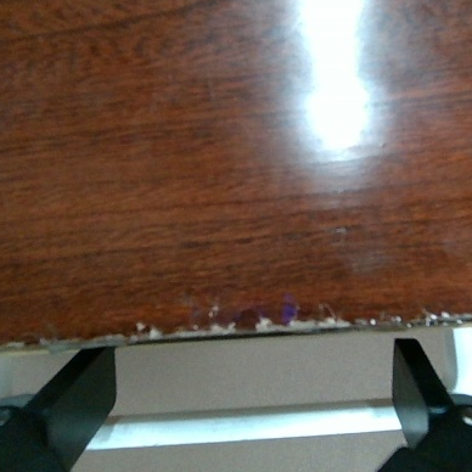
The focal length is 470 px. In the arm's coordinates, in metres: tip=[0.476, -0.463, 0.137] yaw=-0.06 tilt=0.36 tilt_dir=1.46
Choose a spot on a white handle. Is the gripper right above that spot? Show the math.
White handle: pixel (257, 425)
Going straight down, the gripper lands at: (266, 341)
Offset right in the picture ≈ 0.001 m
Offset up in the picture ≈ -0.018 m
Picture right, in the arm's axes = (cos(yaw), sin(yaw)) = (cos(-0.06), sin(-0.06)) = (0.998, -0.060)
Picture up, in the arm's axes = (-sin(yaw), cos(yaw)) = (0.060, 0.998)
Move = offset right × picture right + offset up × picture up = 0.001 × (0.998, -0.060) + (-0.018) × (0.060, 0.998) = (0.000, -0.018) m
Goal = tip + move = (0.476, -0.463) + (0.000, -0.018) = (0.476, -0.481) m
Length of the move = √(0.000² + (-0.018)²) = 0.018 m
Lined up (within 0.02 m)? 0.018 < 0.02, so yes
